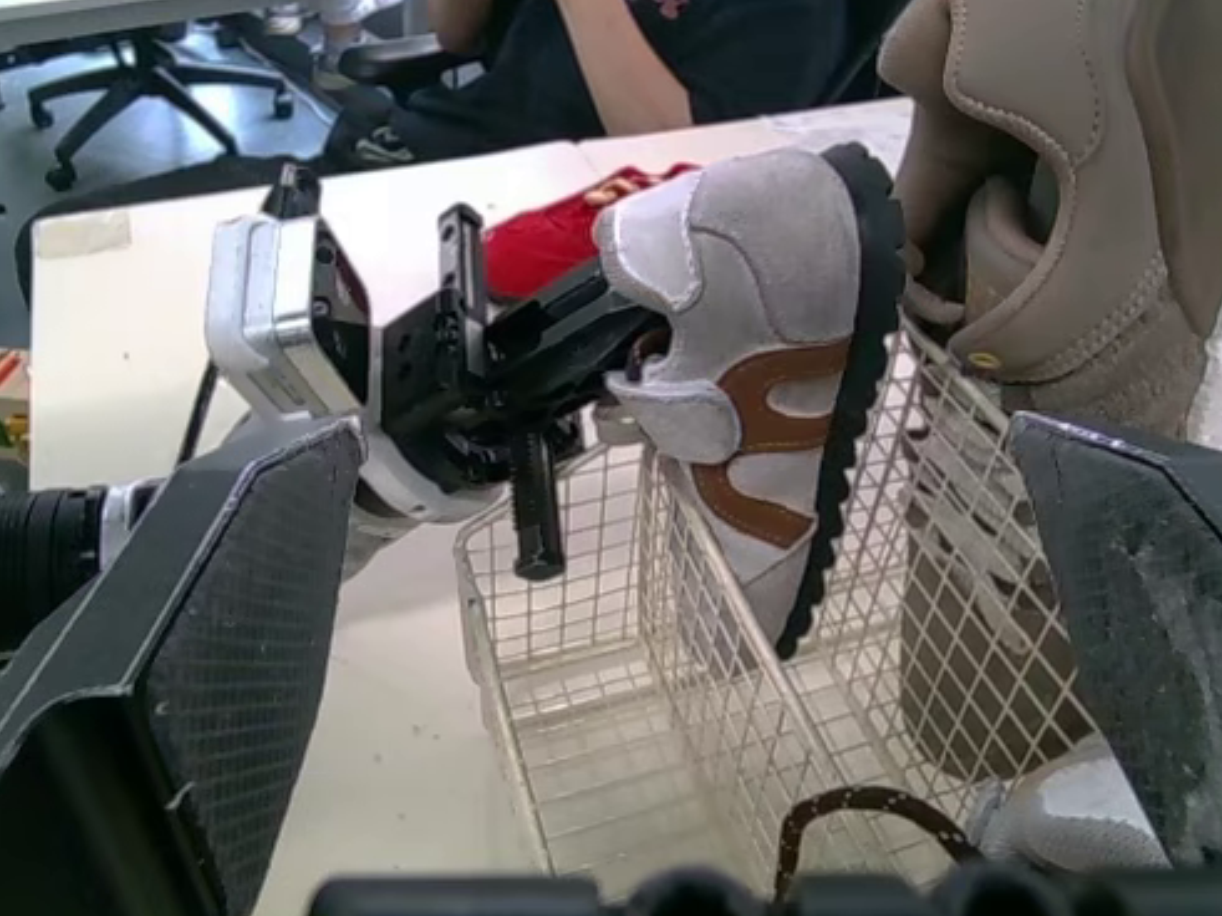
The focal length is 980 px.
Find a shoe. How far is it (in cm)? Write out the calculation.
Pixel: (762, 255)
Endpoints: (633, 416), (876, 395)
Size in the image = √((876 - 633)² + (416 - 395)²) = 244 px
Physical size ≈ 6.0 cm
Depth = focal length × physical size / size in the image = 980 × 6.0 / 244 = 24.1 cm
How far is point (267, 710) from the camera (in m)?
0.08
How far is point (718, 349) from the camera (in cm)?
22.8
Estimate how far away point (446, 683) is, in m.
0.39
